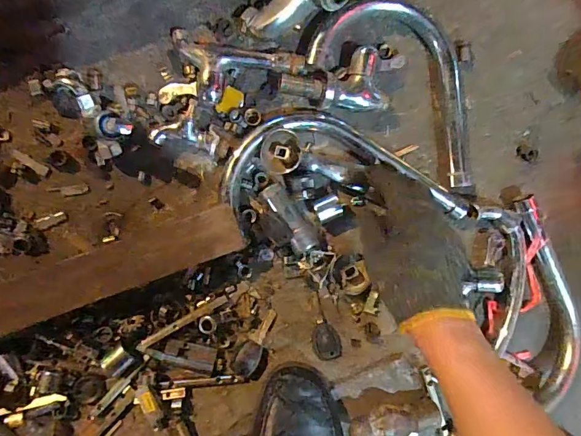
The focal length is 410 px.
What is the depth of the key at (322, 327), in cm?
46.7
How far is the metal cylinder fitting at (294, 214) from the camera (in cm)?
45.3
